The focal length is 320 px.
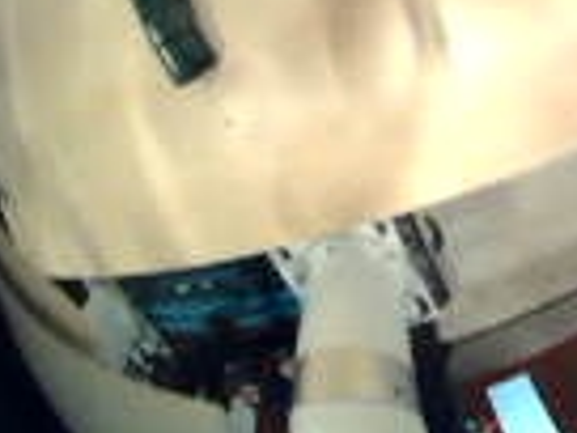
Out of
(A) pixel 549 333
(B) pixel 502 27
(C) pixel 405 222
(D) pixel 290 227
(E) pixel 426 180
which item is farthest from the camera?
(A) pixel 549 333

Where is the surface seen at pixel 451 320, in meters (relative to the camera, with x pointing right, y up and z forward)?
(0.634, -0.497, 1.376)

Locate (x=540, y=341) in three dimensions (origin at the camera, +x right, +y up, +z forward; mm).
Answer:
(942, -651, 1164)

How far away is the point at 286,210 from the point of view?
0.966ft

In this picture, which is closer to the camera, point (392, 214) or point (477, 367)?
point (392, 214)

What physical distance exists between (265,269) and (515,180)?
3.061ft

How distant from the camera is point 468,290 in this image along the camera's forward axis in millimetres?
1255

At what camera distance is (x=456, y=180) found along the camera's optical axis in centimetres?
23.8

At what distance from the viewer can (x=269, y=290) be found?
428 mm

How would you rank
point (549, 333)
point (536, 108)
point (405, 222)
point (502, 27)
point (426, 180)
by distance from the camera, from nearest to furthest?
point (502, 27) < point (536, 108) < point (426, 180) < point (405, 222) < point (549, 333)

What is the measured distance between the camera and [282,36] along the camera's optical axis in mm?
217

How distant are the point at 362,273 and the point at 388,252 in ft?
0.11

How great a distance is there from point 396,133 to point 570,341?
4.774 ft

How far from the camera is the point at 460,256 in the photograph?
1157mm

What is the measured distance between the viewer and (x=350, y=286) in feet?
1.03

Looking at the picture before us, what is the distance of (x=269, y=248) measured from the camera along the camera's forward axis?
0.32 meters

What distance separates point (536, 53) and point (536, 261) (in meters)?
1.28

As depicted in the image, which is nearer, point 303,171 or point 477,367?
point 303,171

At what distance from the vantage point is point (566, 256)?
107.3 cm

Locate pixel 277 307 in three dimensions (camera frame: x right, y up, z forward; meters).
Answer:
(-0.021, -0.109, 0.446)

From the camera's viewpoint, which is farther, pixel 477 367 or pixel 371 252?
pixel 477 367

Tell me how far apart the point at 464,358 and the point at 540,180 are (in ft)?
3.03
